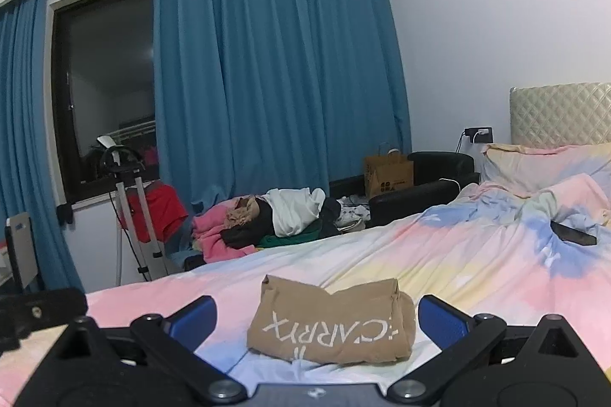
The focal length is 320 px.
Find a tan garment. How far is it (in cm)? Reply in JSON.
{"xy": [245, 210], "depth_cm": 141.4}
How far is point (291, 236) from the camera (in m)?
1.351
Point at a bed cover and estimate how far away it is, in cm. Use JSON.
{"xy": [487, 252], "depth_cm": 58.5}
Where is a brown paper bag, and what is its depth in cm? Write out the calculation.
Position in the image: (391, 171)
Endpoints: (364, 178), (412, 169)
Apparent size = sqrt((412 - 364)^2 + (178 - 169)^2) = 49 px
Actual size: about 28.7 cm
Distance = focal length * actual size / apparent size = 320 * 28.7 / 49 = 187.4 cm
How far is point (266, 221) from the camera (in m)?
1.360
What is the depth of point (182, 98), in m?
1.513
